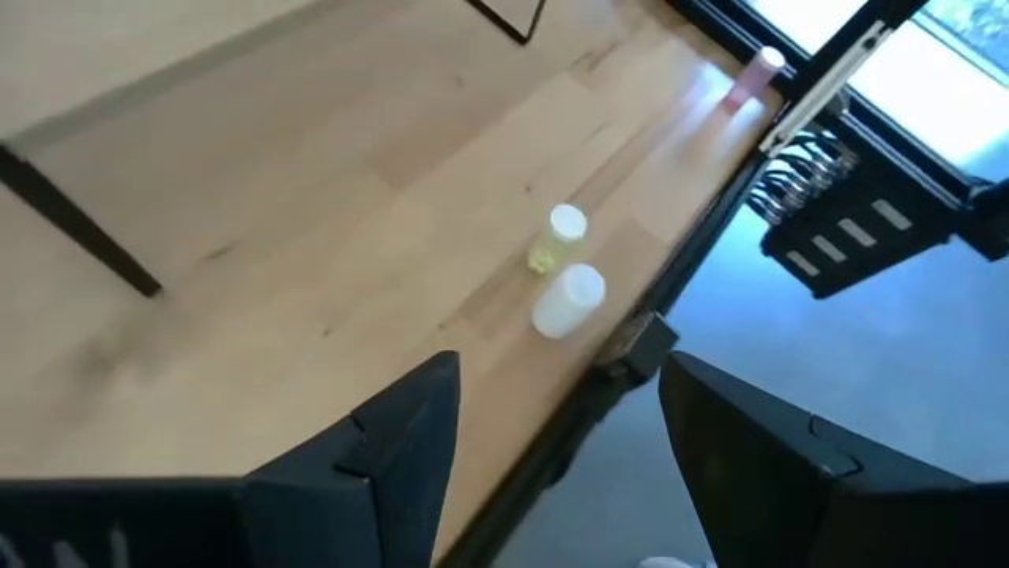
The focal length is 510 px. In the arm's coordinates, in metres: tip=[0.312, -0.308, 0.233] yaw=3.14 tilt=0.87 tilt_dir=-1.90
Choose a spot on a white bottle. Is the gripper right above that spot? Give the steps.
White bottle: pixel (573, 297)
Spot straight below the gripper: (391, 484)
Error right in the image ≈ 0.093 m
Error up in the image ≈ 0.108 m
Image right, in the arm's axes = (cos(yaw), sin(yaw)) = (cos(3.14), sin(3.14)) = (-1.000, 0.002)
Image up, in the arm's axes = (-sin(yaw), cos(yaw)) = (-0.002, -1.000)
Move = error right × image right + error up × image up = 0.093 × (-1.000, 0.002) + 0.108 × (-0.002, -1.000) = (-0.093, -0.108) m
New position = tip + move = (0.312, -0.308) + (-0.093, -0.108) = (0.219, -0.416) m
Length of the move = √((-0.093)² + (-0.108)²) = 0.143 m
Lined up (within 0.02 m)? 0.143 ≥ 0.02, so no
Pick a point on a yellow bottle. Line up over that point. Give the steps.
Yellow bottle: pixel (555, 246)
Spot straight below the gripper: (391, 484)
Error right in the image ≈ 0.093 m
Error up in the image ≈ 0.157 m
Image right, in the arm's axes = (cos(yaw), sin(yaw)) = (cos(3.14), sin(3.14)) = (-1.000, 0.002)
Image up, in the arm's axes = (-sin(yaw), cos(yaw)) = (-0.002, -1.000)
Move = error right × image right + error up × image up = 0.093 × (-1.000, 0.002) + 0.157 × (-0.002, -1.000) = (-0.093, -0.157) m
New position = tip + move = (0.312, -0.308) + (-0.093, -0.157) = (0.219, -0.465) m
Length of the move = √((-0.093)² + (-0.157)²) = 0.182 m
Already lined up (within 0.02 m)? 0.182 ≥ 0.02, so no
